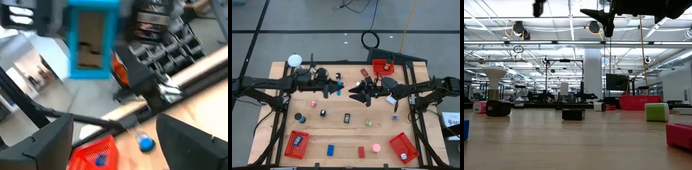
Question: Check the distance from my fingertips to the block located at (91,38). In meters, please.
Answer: about 0.07 meters

